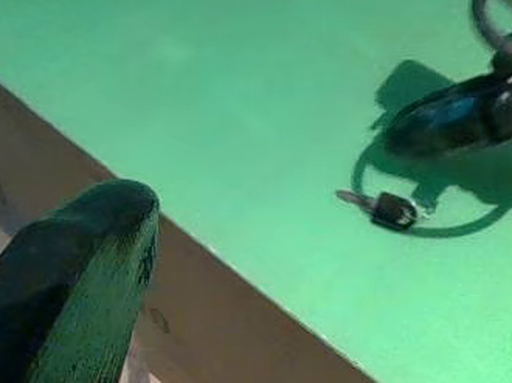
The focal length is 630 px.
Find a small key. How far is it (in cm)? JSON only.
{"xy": [394, 213], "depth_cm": 32.5}
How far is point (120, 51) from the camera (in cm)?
37.5
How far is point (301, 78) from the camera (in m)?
0.381
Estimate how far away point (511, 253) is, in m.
0.323
